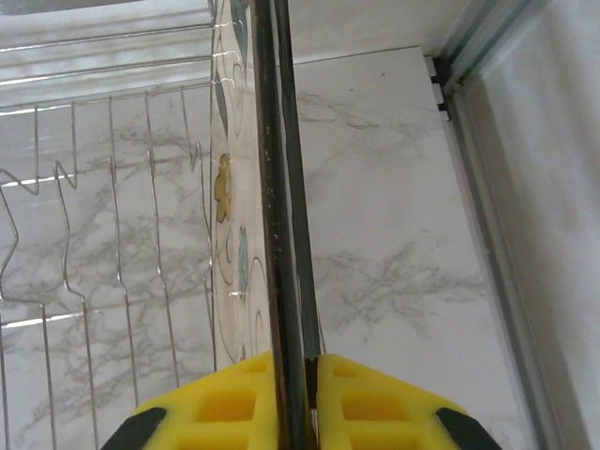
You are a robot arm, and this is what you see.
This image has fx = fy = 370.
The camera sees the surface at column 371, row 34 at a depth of 32.2 cm.
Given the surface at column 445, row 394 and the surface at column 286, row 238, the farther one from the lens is the surface at column 445, row 394.
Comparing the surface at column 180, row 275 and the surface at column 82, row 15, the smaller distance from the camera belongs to the surface at column 82, row 15.
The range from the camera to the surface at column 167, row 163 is 32.1 cm.
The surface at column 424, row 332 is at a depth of 30.6 cm.
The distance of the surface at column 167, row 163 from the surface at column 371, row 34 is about 21.2 cm.
